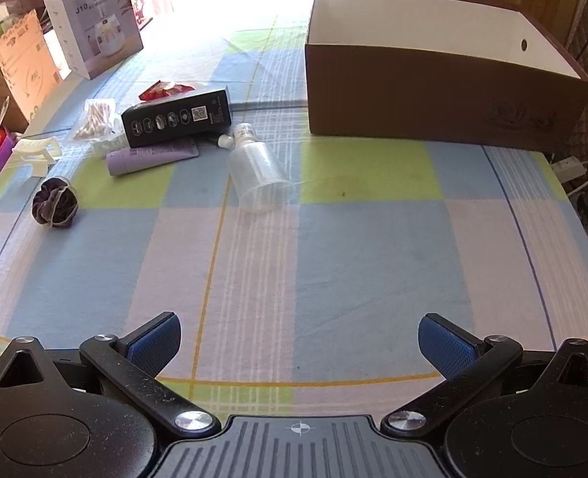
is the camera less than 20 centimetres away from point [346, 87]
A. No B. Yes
A
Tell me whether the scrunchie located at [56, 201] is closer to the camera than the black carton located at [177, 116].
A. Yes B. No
A
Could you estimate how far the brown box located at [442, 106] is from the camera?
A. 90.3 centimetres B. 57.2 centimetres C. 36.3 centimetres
C
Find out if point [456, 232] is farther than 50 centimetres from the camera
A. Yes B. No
B
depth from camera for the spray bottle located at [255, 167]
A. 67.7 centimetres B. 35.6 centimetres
B
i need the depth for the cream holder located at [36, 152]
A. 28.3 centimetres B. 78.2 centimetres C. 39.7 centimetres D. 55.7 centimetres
C
